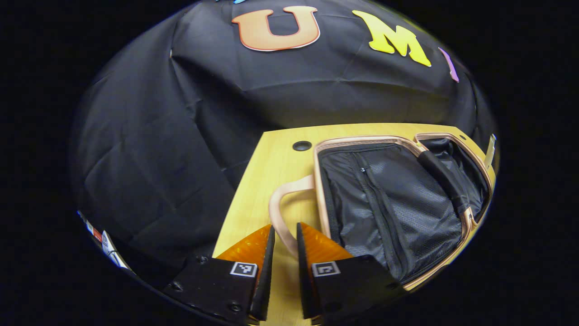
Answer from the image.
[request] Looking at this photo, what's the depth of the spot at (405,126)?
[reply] 15.5 in.
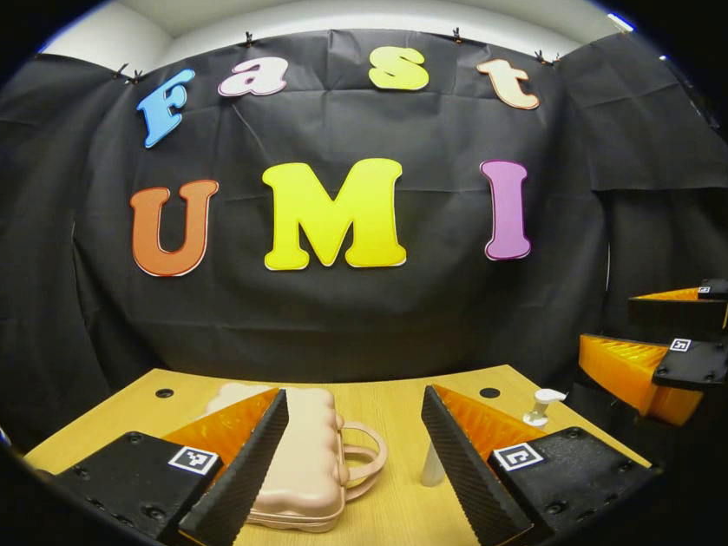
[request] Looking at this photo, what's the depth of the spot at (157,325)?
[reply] 22.7 in.
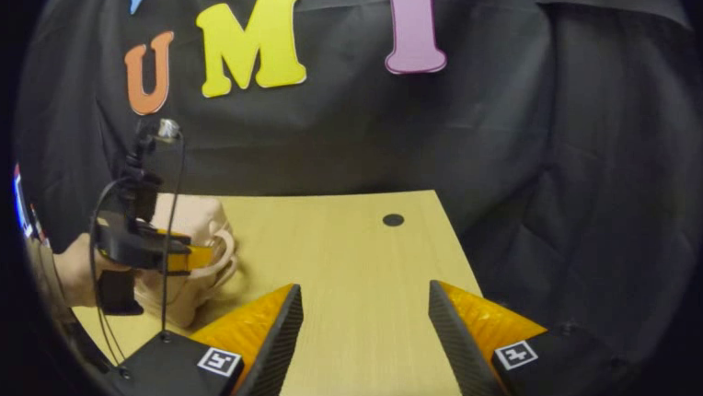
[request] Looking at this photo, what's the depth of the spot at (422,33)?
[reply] 25.5 in.
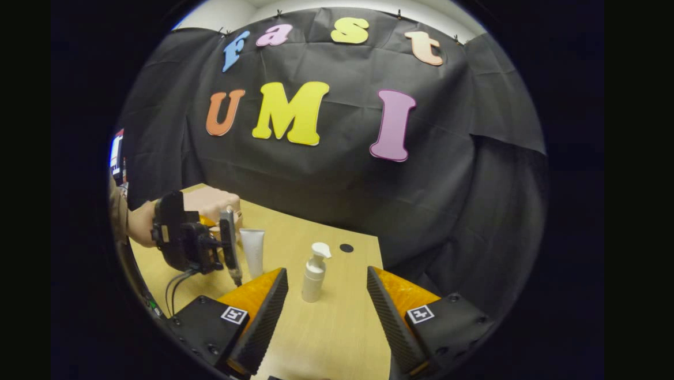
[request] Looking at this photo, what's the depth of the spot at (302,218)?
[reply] 34.2 in.
